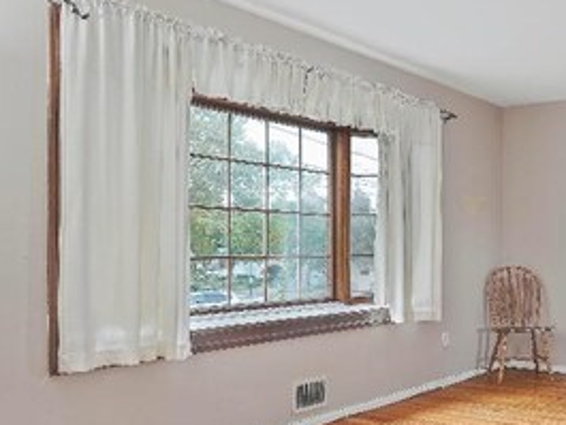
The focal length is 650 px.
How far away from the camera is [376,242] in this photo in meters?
4.58

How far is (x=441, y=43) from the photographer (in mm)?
4191

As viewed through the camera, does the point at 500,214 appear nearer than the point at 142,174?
No

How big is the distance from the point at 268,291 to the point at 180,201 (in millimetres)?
957

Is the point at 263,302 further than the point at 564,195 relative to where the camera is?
No

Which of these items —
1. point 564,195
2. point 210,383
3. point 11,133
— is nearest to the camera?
point 11,133

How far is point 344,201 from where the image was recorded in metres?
4.50

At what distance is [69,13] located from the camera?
10.3ft

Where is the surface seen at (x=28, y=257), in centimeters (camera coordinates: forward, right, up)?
(300, -100, -19)

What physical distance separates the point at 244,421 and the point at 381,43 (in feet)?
8.14

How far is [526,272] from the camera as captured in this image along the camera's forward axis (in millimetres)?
5524

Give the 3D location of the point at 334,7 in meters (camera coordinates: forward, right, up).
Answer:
(3.69, 0.30, 1.13)

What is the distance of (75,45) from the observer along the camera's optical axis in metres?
3.13

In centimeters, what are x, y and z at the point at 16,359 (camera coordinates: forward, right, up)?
(293, -103, -60)

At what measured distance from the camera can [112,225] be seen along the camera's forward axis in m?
3.17

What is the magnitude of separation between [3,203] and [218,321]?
1.27m

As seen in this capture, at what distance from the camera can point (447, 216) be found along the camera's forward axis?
5216mm

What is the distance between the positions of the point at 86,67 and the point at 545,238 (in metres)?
4.03

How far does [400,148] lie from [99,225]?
226 centimetres

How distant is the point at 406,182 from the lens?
468cm

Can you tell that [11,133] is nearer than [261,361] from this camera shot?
Yes

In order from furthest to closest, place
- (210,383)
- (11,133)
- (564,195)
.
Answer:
(564,195), (210,383), (11,133)

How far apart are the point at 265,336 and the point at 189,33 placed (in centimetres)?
166
